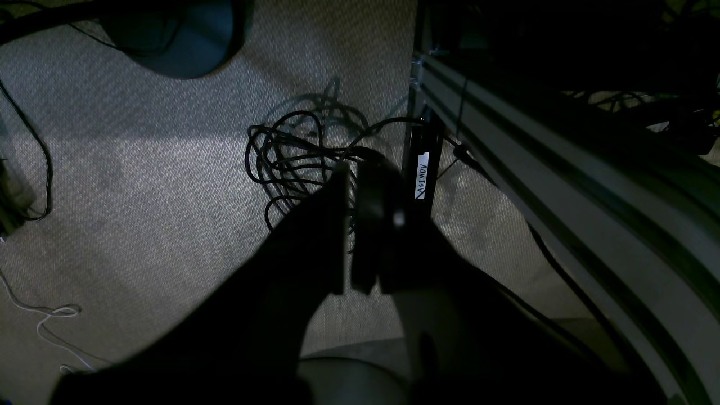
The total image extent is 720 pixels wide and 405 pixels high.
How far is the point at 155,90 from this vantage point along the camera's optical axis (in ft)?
1.29

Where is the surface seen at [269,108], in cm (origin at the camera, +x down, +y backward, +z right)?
(-12.7, -40.2, -12.7)

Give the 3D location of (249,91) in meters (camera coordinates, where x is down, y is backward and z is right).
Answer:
(-0.146, -0.391, -0.149)

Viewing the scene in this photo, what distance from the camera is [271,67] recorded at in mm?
376

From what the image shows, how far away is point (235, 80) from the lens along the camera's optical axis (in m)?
0.38

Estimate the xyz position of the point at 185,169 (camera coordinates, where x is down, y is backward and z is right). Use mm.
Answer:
(-53, -449, -266)

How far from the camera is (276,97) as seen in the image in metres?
0.39

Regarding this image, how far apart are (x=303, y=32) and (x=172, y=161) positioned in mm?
264

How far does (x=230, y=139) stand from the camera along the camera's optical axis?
424mm

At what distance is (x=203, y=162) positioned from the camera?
1.455ft

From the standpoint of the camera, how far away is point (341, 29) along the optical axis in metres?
0.35

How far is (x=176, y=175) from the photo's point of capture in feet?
1.49

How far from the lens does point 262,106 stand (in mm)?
400
